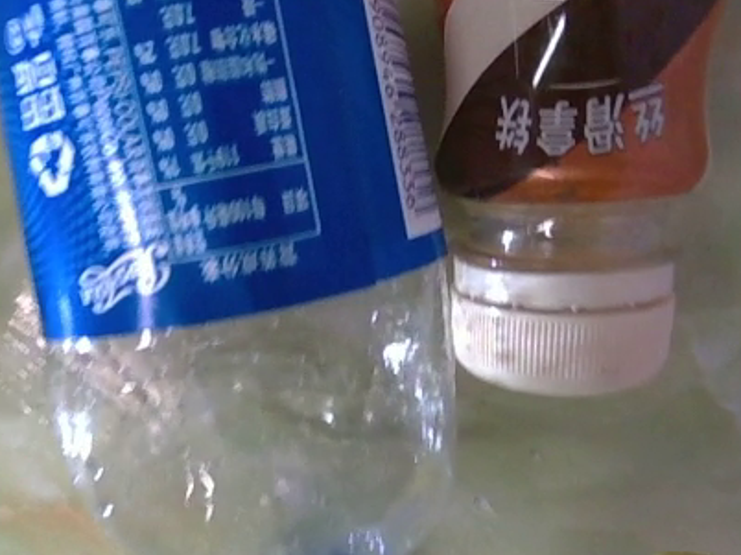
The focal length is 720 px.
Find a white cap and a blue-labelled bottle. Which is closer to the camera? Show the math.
White cap: at (531, 332), depth ~ 9.9 cm
Blue-labelled bottle: at (196, 47), depth ~ 7.3 cm
Compare the depths: 7.3 < 9.9
Answer: blue-labelled bottle
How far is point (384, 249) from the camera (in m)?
0.084
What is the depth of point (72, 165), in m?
0.078
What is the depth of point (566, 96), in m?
0.088
